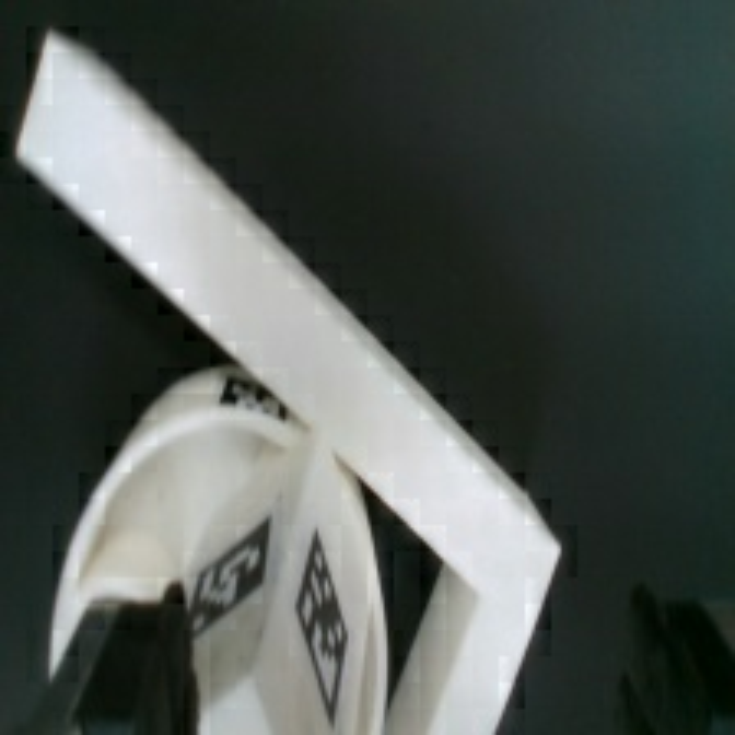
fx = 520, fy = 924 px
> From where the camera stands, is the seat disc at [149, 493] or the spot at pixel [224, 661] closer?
That's the spot at pixel [224, 661].
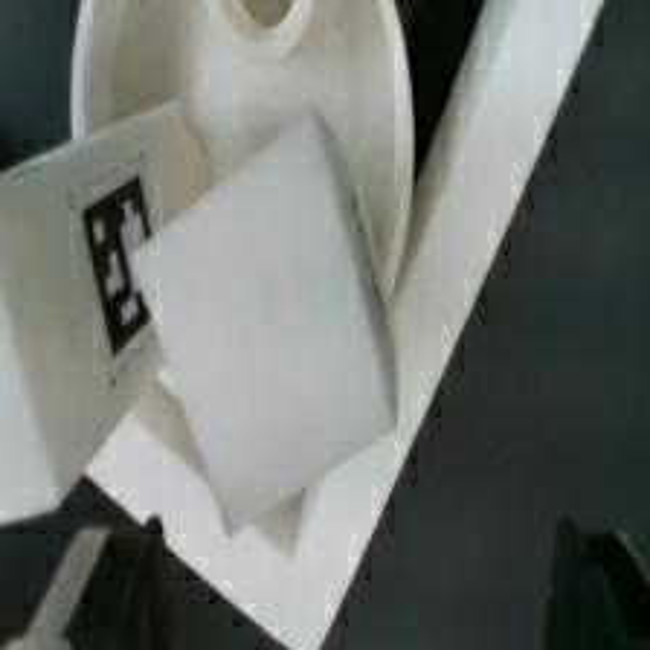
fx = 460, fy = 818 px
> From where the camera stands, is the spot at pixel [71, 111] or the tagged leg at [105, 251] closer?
That's the tagged leg at [105, 251].
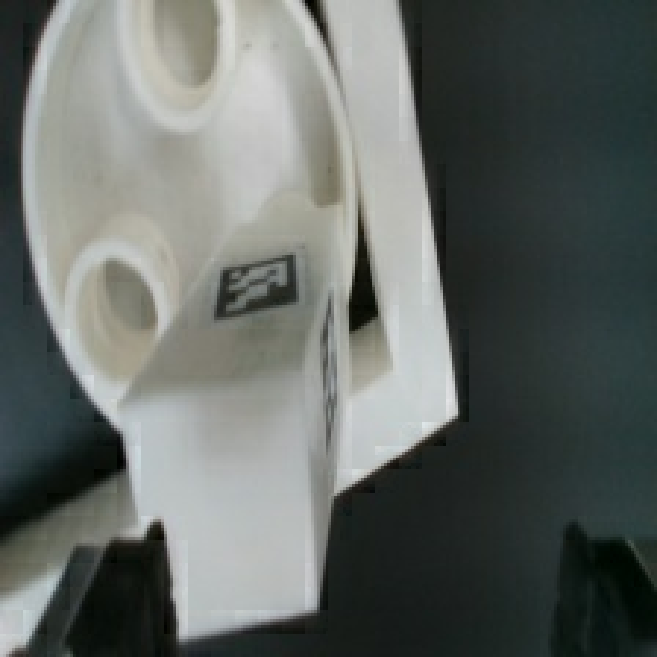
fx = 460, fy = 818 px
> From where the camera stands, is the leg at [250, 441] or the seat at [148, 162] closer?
That's the leg.
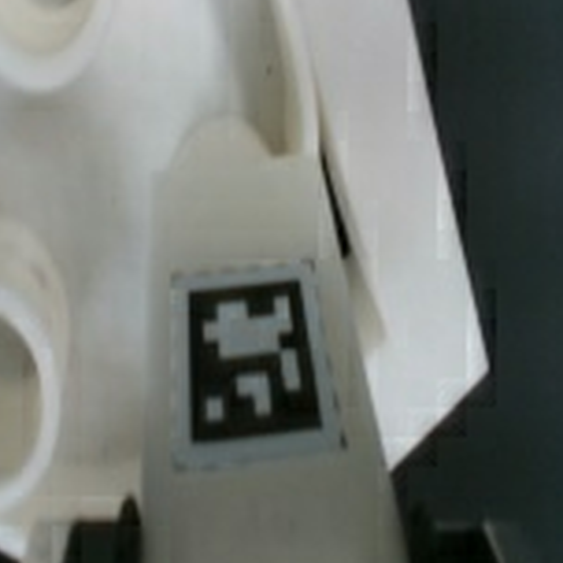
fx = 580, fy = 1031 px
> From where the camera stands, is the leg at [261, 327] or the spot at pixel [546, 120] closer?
That's the leg at [261, 327].
